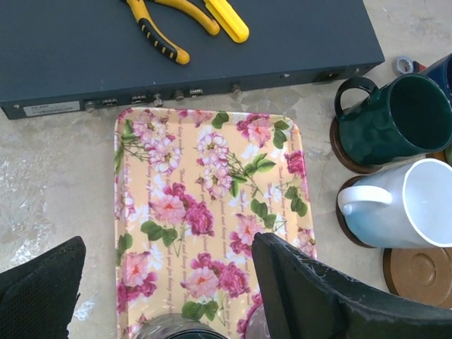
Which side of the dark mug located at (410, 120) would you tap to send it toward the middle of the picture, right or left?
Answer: right
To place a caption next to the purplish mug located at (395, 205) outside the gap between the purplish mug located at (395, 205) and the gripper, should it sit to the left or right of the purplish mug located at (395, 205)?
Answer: right
